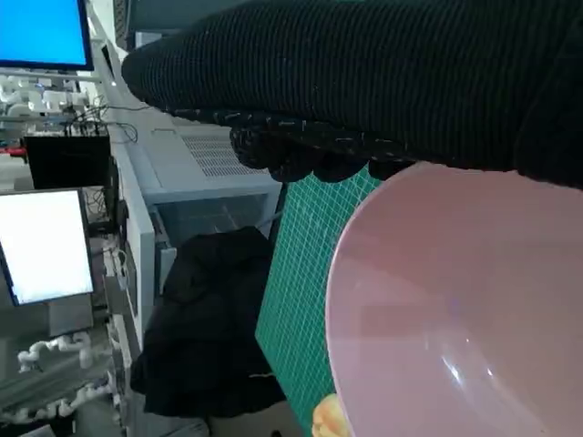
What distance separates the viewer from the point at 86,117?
117.1 centimetres

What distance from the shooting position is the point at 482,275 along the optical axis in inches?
5.76

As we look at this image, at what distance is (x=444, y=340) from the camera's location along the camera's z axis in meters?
0.162

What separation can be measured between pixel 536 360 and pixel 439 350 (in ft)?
0.119

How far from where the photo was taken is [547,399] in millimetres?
137

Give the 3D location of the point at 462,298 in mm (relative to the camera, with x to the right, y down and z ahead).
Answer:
(73, 34, 155)

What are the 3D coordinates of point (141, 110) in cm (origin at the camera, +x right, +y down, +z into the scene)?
(-54.9, -39.4, 134.8)

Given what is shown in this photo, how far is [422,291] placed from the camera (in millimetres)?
158

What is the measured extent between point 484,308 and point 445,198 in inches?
2.28

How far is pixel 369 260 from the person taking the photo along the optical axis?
152mm

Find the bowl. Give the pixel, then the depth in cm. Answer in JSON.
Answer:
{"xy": [465, 309], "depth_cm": 15.7}

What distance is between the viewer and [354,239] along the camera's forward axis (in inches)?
5.78

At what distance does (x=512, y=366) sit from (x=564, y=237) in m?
0.062

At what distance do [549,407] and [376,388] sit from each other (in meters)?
0.063

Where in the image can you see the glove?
(363, 81)

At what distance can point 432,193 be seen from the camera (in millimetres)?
125
